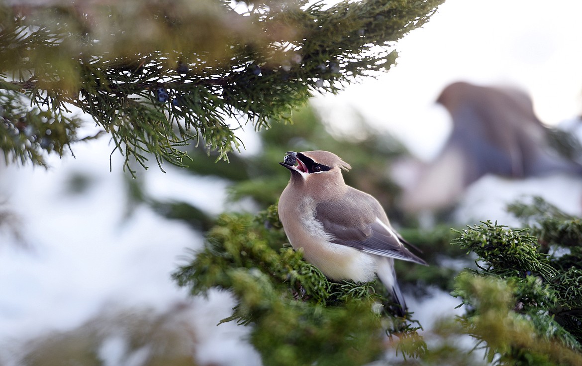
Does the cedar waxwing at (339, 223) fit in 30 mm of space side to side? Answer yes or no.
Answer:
No.
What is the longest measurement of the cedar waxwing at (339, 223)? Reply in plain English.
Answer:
145 mm or so.
